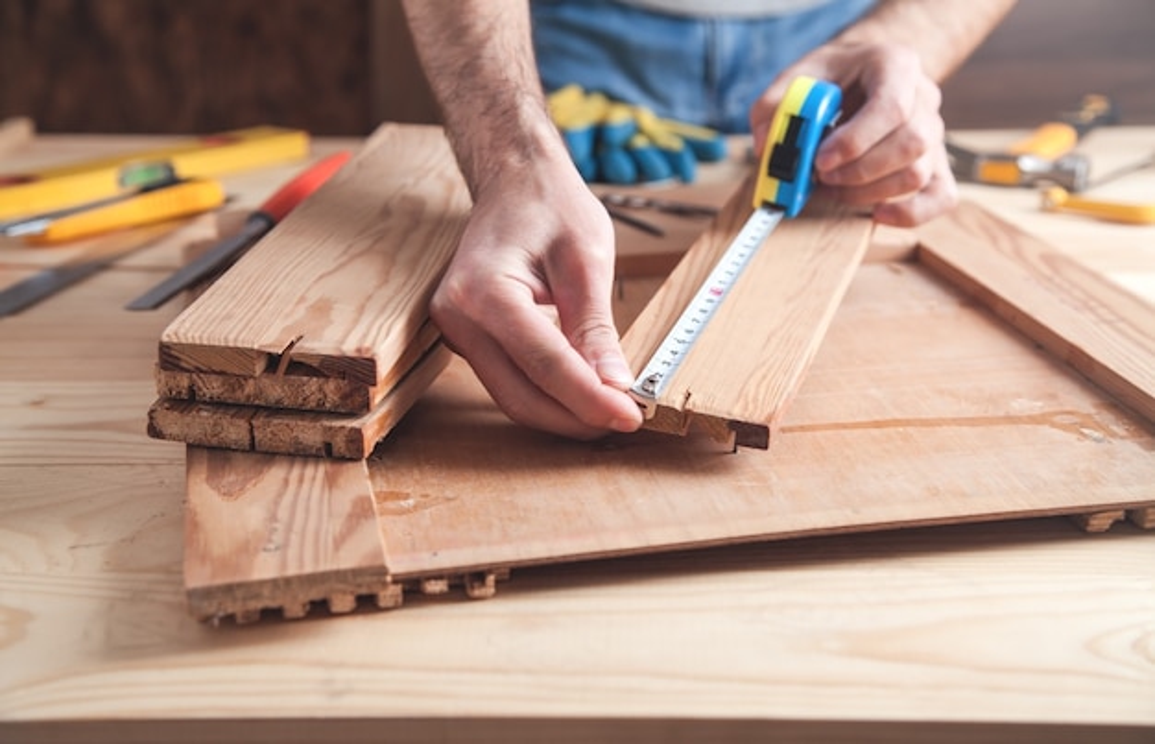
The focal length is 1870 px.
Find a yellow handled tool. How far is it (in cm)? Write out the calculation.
Position in the image: (131, 211)
Endpoints: (23, 239), (222, 189)
Apparent size = sqrt((222 - 23)^2 + (239 - 189)^2) = 205 px
True size: about 14.0 cm
Depth = focal length * true size / apparent size = 1870 * 14.0 / 205 = 127.7 cm
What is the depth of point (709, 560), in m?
0.88
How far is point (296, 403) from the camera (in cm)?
91.5
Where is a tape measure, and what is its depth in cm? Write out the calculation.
Position in the image: (766, 216)
Endpoints: (644, 412), (833, 84)
Apparent size = sqrt((833 - 644)^2 + (412 - 84)^2) = 379 px
True size: about 22.8 cm
Depth = focal length * true size / apparent size = 1870 * 22.8 / 379 = 112.5 cm
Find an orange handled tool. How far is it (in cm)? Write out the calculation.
Position in the image: (244, 235)
Endpoints: (128, 309), (349, 154)
Apparent size = sqrt((349 - 128)^2 + (309 - 154)^2) = 270 px
True size: about 16.9 cm
Depth = focal length * true size / apparent size = 1870 * 16.9 / 270 = 117.0 cm
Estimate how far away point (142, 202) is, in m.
1.27
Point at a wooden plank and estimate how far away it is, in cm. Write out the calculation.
Position in the image: (336, 272)
Endpoints: (189, 372), (458, 172)
Apparent size = sqrt((458 - 189)^2 + (372 - 172)^2) = 335 px
True size: about 17.7 cm
Depth = focal length * true size / apparent size = 1870 * 17.7 / 335 = 98.8 cm
